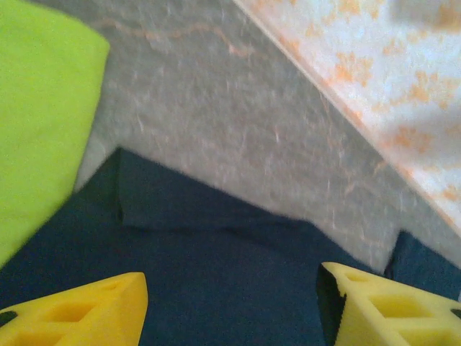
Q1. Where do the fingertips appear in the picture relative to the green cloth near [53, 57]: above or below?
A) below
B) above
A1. A)

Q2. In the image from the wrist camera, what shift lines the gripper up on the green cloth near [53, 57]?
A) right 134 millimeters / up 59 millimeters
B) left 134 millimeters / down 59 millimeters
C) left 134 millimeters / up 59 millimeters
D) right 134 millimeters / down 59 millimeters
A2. C)

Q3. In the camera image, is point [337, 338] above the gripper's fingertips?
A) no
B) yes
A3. A)

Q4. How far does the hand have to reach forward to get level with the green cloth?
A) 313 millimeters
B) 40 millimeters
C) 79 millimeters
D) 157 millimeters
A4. D)

